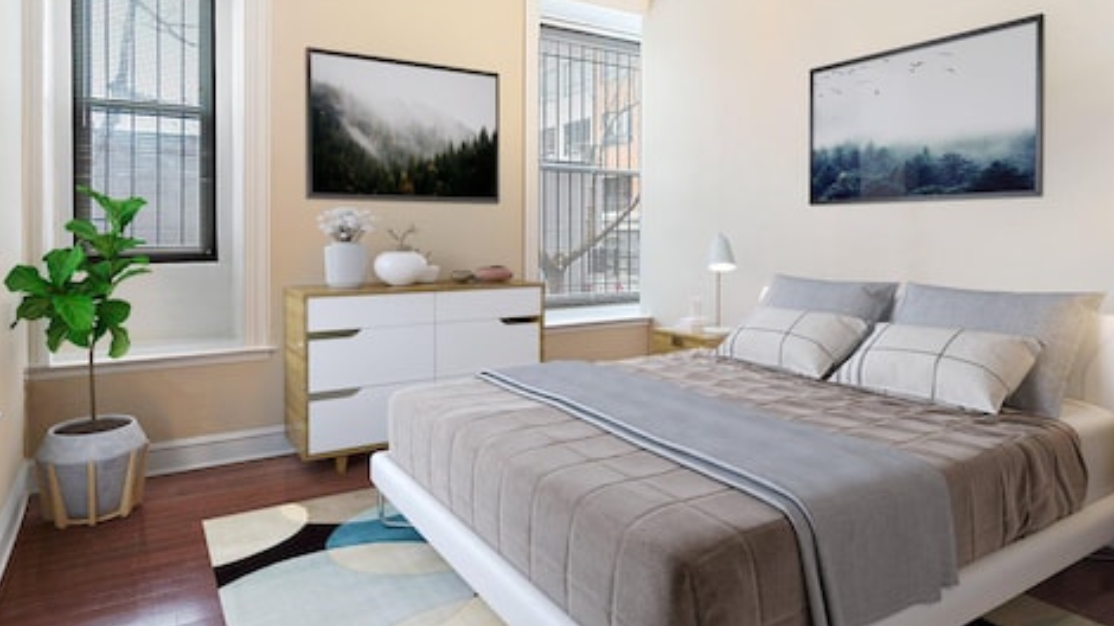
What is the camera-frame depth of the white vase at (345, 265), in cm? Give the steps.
Opposite edges: (345, 241), (345, 288)
True size across the line of sight ~ 25.6 cm
Apparent size = 288 - 241 = 47 px
Focal length ~ 660 px
Distance from the camera = focal length * true size / apparent size = 660 * 25.6 / 47 = 359.5 cm
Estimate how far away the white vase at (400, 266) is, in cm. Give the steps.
Opposite edges: (372, 264), (427, 264)
True size across the line of sight ~ 30.4 cm
Apparent size = 427 - 372 = 55 px
Distance from the camera = focal length * true size / apparent size = 660 * 30.4 / 55 = 364.8 cm
